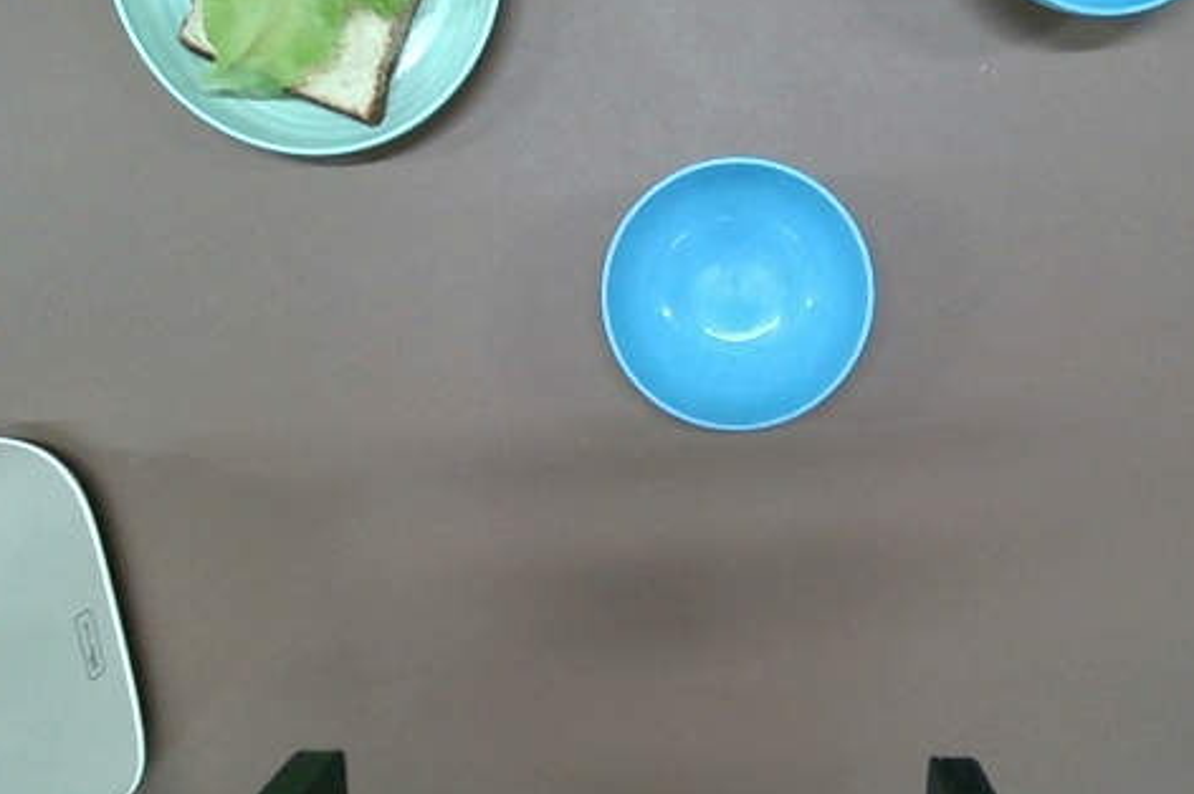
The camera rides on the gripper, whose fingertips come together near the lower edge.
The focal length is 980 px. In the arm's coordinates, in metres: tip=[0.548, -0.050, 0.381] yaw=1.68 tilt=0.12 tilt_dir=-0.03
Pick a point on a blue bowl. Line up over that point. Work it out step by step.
Blue bowl: pixel (737, 284)
Where the gripper would land: (695, 386)
Gap right in the image ≈ 0.023 m
Gap up in the image ≈ 0.053 m
Image right, in the arm's axes = (cos(yaw), sin(yaw)) = (cos(1.68), sin(1.68)) = (-0.109, 0.994)
Image up, in the arm's axes = (-sin(yaw), cos(yaw)) = (-0.994, -0.109)
Move = gap right × image right + gap up × image up = 0.023 × (-0.109, 0.994) + 0.053 × (-0.994, -0.109) = (-0.055, 0.017) m
New position = tip + move = (0.548, -0.050) + (-0.055, 0.017) = (0.493, -0.033) m
Distance to move = √((-0.055)² + 0.017²) = 0.058 m
Lined up to begin with (within 0.02 m)? 0.058 ≥ 0.02, so no
